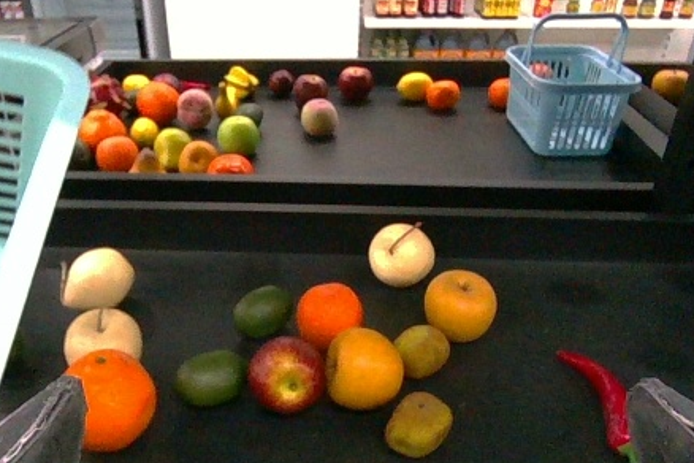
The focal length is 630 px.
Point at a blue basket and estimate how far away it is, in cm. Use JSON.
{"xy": [564, 110], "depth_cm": 132.3}
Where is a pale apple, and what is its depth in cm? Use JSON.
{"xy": [403, 256], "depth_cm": 85.7}
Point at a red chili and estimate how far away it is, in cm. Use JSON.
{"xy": [601, 378], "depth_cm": 68.9}
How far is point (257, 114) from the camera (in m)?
1.45
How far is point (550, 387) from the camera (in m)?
0.70
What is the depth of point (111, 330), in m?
0.69
